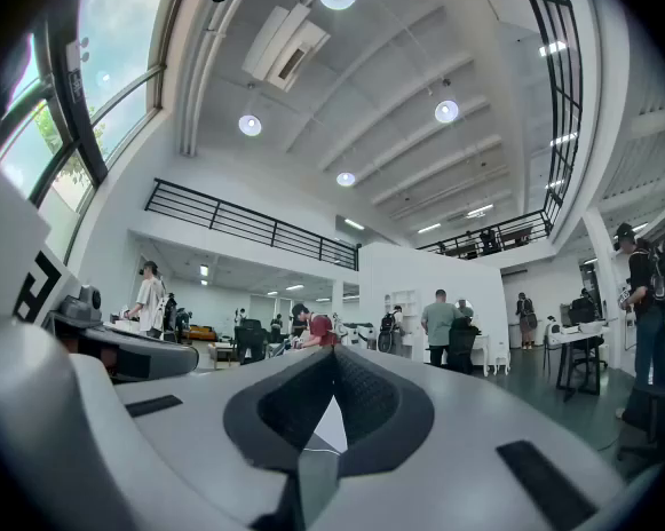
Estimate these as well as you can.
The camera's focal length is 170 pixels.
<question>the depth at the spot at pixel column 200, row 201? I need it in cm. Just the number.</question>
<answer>311.5</answer>
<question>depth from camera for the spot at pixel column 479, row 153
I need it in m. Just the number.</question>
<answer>3.683</answer>
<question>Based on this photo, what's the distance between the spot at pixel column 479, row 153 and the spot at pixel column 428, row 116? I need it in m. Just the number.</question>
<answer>2.070</answer>
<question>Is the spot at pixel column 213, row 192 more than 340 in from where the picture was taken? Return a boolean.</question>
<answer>False</answer>
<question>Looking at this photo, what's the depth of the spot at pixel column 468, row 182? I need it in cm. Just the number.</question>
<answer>465.9</answer>
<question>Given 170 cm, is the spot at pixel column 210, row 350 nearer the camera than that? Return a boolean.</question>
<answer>False</answer>
